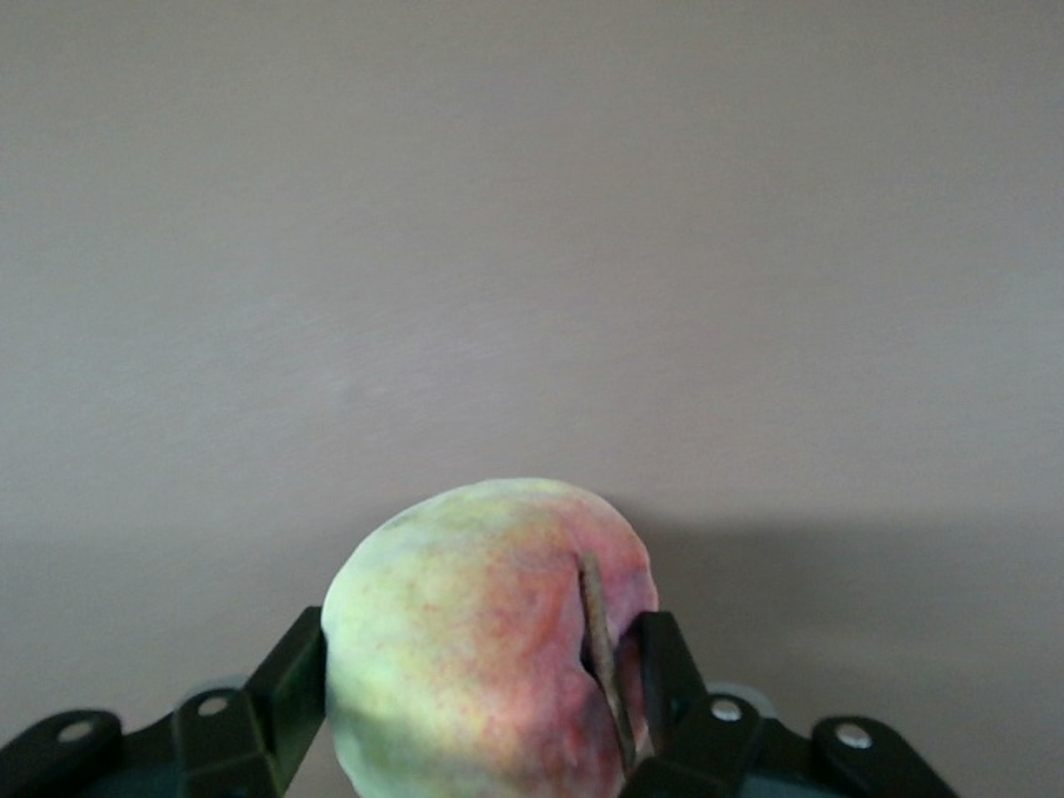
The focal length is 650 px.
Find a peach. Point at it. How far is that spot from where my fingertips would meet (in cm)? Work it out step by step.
Where the fingertips would meet: at (493, 635), depth ~ 16.4 cm
Peach: at (463, 694), depth ~ 11.2 cm
Ahead = object depth - fingertip depth = 11.2 - 16.4 = -5.2 cm
Right of the fingertips ~ -0.2 cm
Down from the fingertips ~ -0.9 cm
Straight-line distance = sqrt(ahead**2 + right**2 + down**2) = sqrt((-5.2)**2 + (-0.2)**2 + (-0.9)**2) = 5.3 cm
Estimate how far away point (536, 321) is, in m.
0.20
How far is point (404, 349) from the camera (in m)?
0.20
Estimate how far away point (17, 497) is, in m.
0.20
